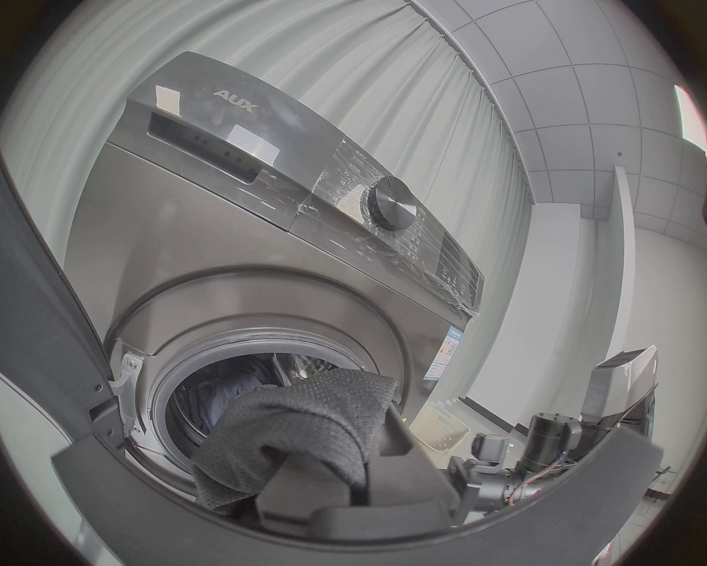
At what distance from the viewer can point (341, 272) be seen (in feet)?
0.640

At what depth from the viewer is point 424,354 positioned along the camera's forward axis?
11.74 inches

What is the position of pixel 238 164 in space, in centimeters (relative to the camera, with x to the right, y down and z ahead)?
(-9.6, -9.8, 12.9)

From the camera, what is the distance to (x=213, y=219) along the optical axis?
131 millimetres

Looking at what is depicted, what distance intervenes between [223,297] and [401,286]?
198 mm

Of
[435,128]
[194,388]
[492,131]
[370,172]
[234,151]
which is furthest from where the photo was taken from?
[492,131]

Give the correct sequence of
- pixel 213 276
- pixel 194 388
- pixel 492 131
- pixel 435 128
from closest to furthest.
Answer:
pixel 213 276 < pixel 194 388 < pixel 435 128 < pixel 492 131

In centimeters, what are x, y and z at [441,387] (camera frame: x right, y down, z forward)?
(79.9, 95.4, 149.5)

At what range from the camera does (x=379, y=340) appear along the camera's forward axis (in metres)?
0.252

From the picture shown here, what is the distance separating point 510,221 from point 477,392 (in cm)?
191.8

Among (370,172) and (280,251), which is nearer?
(280,251)

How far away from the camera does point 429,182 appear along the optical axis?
927 mm

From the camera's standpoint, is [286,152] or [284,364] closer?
[286,152]

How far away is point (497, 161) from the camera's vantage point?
1299mm

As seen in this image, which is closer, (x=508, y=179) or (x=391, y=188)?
(x=391, y=188)

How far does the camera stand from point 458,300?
0.968 feet

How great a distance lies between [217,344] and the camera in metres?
0.155

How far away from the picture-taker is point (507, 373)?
1.614 meters

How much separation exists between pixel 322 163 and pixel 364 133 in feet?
2.565

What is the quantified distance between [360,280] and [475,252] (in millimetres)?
1407

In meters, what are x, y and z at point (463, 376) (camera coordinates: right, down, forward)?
(1.119, 0.971, 1.656)

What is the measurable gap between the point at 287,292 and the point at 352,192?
11.8 centimetres

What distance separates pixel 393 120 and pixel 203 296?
1.075m
